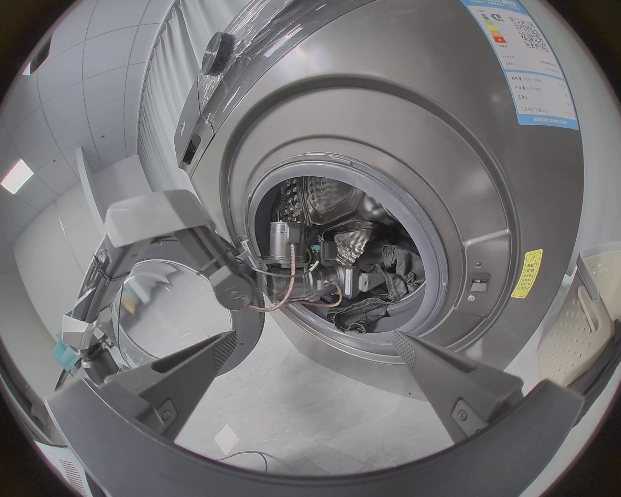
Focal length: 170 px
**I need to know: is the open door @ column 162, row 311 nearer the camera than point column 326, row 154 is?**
no

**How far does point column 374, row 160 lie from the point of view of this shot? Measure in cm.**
12.8 centimetres

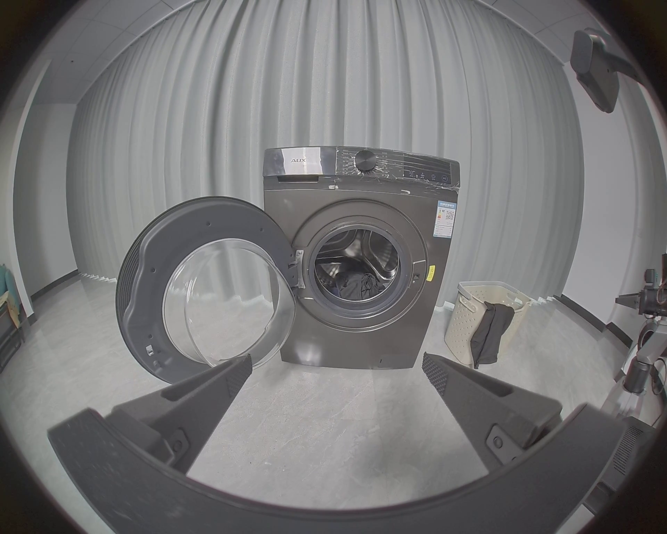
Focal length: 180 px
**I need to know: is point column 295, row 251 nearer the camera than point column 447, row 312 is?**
yes

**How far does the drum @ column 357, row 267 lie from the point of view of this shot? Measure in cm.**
87.5 centimetres

